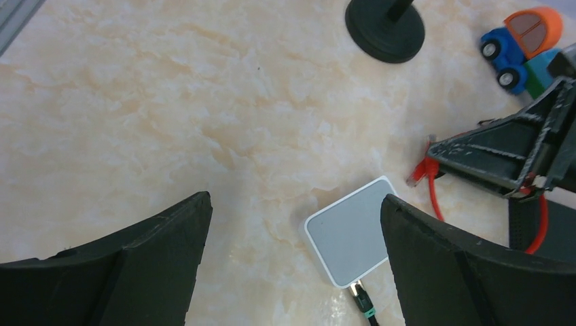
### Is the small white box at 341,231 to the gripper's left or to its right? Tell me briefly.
To line up with the small white box at 341,231, the gripper must shift right.

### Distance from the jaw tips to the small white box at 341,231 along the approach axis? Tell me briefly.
The approach-axis offset between the TCP and the small white box at 341,231 is 4.3 centimeters.

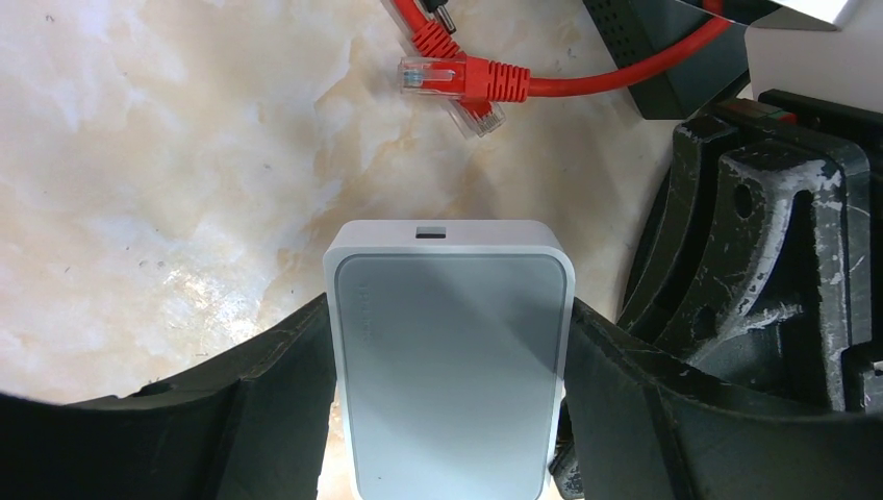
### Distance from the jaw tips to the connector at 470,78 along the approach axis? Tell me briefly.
The approach-axis offset between the TCP and the connector at 470,78 is 5.5 centimeters.

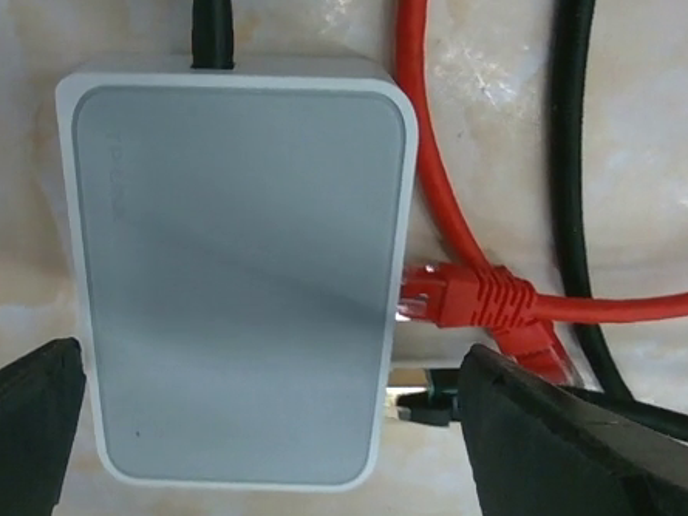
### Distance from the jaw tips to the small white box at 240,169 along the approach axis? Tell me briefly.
The approach-axis offset between the TCP and the small white box at 240,169 is 1.7 centimeters.

